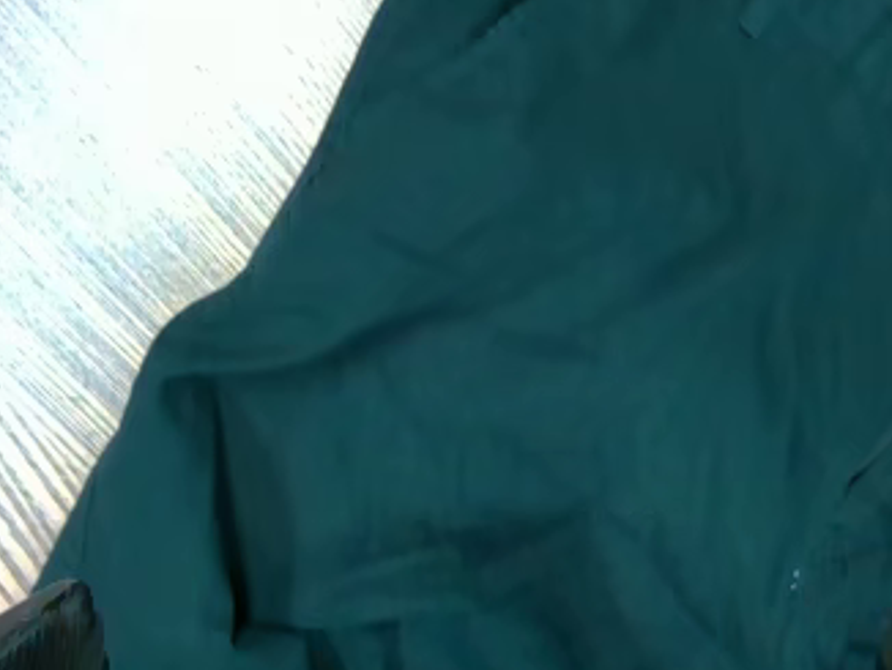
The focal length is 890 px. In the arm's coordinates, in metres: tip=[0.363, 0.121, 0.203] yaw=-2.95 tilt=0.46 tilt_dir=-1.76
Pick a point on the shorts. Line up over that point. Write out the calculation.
Shorts: pixel (712, 337)
Where the gripper would land: (383, 395)
Offset right in the picture ≈ 0.119 m
Offset up in the picture ≈ 0.020 m
Picture right, in the arm's axes = (cos(yaw), sin(yaw)) = (cos(-2.95), sin(-2.95)) = (-0.982, -0.190)
Picture up, in the arm's axes = (-sin(yaw), cos(yaw)) = (0.190, -0.982)
Move = offset right × picture right + offset up × picture up = 0.119 × (-0.982, -0.190) + 0.020 × (0.190, -0.982) = (-0.113, -0.042) m
New position = tip + move = (0.363, 0.121) + (-0.113, -0.042) = (0.250, 0.079) m
Distance to move = √((-0.113)² + (-0.042)²) = 0.121 m
Lined up before moving (within 0.02 m)? 0.121 ≥ 0.02, so no
